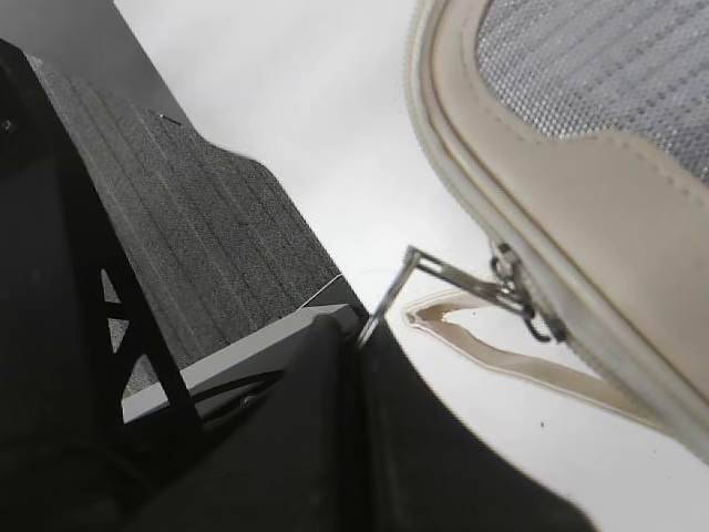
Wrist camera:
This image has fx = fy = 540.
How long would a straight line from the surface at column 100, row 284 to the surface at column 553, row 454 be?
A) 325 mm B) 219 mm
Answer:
A
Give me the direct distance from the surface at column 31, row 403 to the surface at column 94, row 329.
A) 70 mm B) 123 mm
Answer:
A
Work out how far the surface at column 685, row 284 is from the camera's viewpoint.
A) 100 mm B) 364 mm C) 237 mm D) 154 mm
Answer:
A
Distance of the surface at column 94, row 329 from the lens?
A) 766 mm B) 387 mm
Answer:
B
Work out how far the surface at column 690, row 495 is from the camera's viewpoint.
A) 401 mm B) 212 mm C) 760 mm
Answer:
B
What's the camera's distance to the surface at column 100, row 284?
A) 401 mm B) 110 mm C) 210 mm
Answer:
A
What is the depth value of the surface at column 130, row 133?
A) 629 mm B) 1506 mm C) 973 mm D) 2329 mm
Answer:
B
